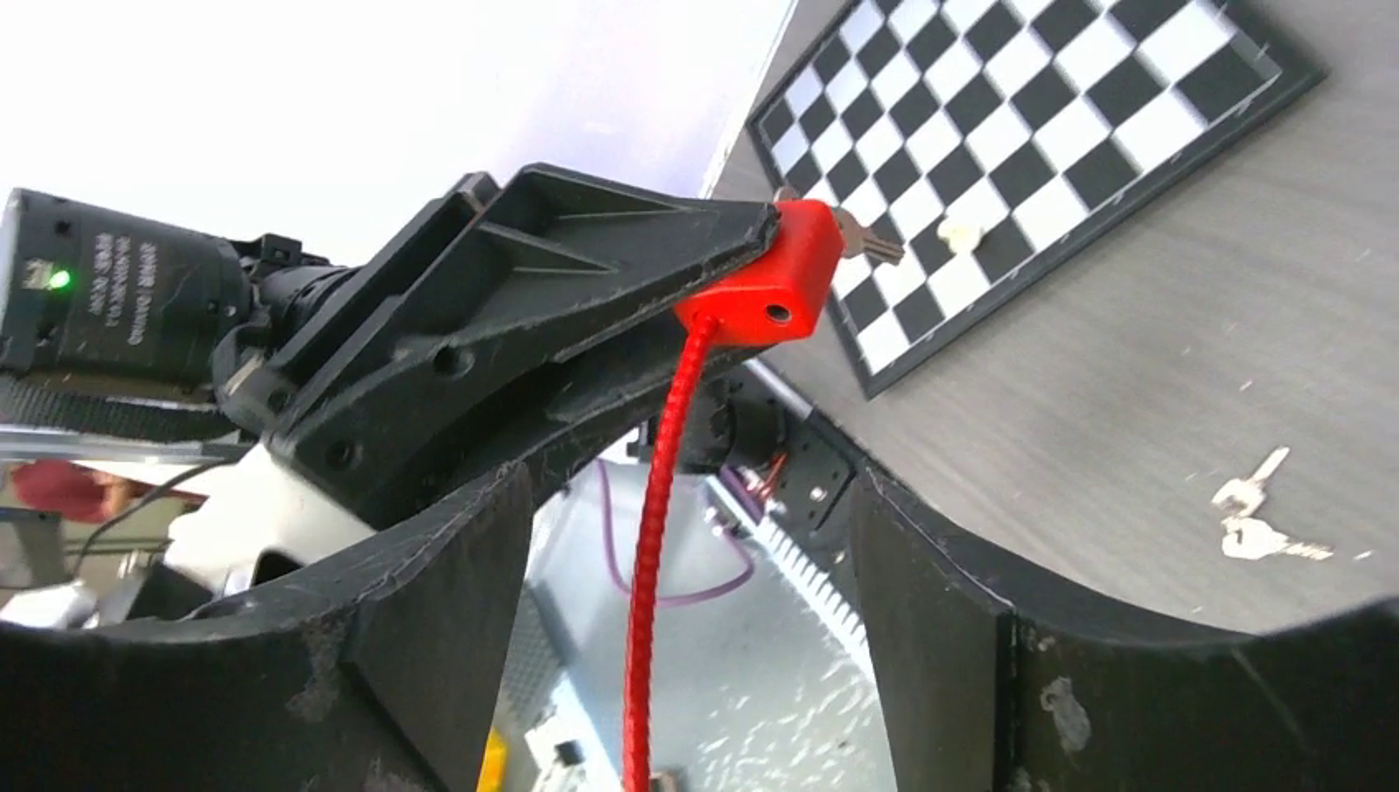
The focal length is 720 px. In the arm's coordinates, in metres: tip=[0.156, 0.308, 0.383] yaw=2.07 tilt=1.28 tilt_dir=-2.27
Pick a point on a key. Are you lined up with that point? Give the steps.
Key: pixel (1241, 495)
Going straight down, the gripper lands at: (1227, 525)
Offset right in the picture ≈ 0.009 m
Offset up in the picture ≈ 0.016 m
Picture right, in the arm's axes = (cos(yaw), sin(yaw)) = (cos(2.07), sin(2.07)) = (-0.479, 0.878)
Picture up, in the arm's axes = (-sin(yaw), cos(yaw)) = (-0.878, -0.479)
Move = offset right · picture right + offset up · picture up = 0.009 · (-0.479, 0.878) + 0.016 · (-0.878, -0.479) = (-0.018, 0.000) m
Target = tip + move = (0.156, 0.308) + (-0.018, 0.000) = (0.138, 0.308) m
Distance to move = √((-0.018)² + 0.000²) = 0.018 m
Lined up (within 0.02 m)? 0.018 < 0.02, so yes
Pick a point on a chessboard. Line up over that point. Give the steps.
Chessboard: pixel (1007, 116)
Going straight down, the gripper lands at: (1227, 525)
Offset right in the picture ≈ -0.082 m
Offset up in the picture ≈ 0.275 m
Picture right, in the arm's axes = (cos(yaw), sin(yaw)) = (cos(2.07), sin(2.07)) = (-0.479, 0.878)
Picture up, in the arm's axes = (-sin(yaw), cos(yaw)) = (-0.878, -0.479)
Move = offset right · picture right + offset up · picture up = -0.082 · (-0.479, 0.878) + 0.275 · (-0.878, -0.479) = (-0.202, -0.204) m
Target = tip + move = (0.156, 0.308) + (-0.202, -0.204) = (-0.046, 0.104) m
Distance to move = √((-0.202)² + (-0.204)²) = 0.287 m
Already lined up (within 0.02 m)? 0.287 ≥ 0.02, so no
